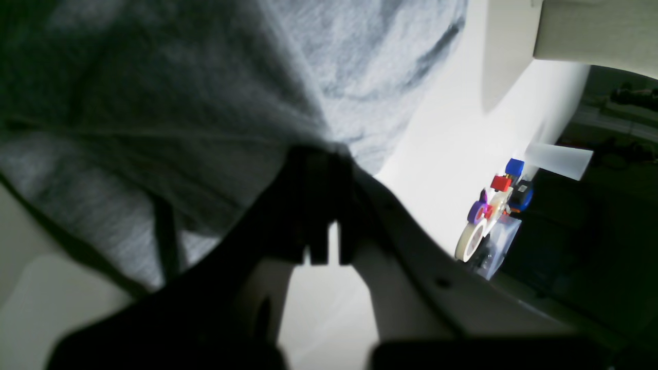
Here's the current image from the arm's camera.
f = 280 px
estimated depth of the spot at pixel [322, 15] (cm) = 16.4
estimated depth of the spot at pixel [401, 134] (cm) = 27.0
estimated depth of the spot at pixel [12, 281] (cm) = 11.4
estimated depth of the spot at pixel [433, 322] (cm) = 5.3
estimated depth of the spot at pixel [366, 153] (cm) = 24.4
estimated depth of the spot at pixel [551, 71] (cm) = 69.2
